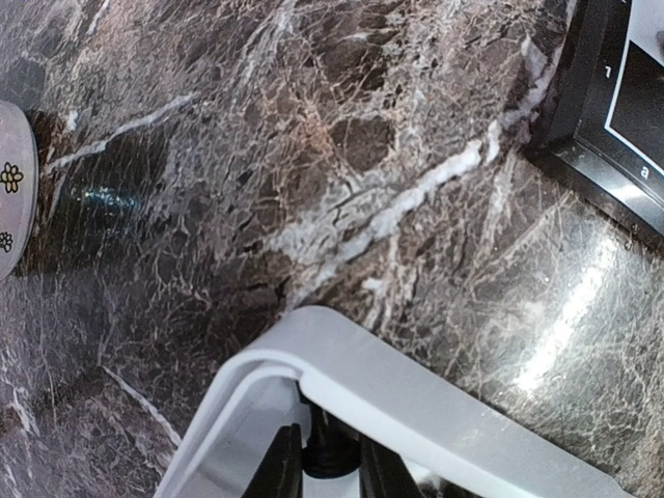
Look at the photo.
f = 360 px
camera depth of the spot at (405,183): 93mm
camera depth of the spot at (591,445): 85mm
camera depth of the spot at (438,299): 93mm
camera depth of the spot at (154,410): 113mm
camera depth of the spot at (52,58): 115mm
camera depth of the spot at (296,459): 72mm
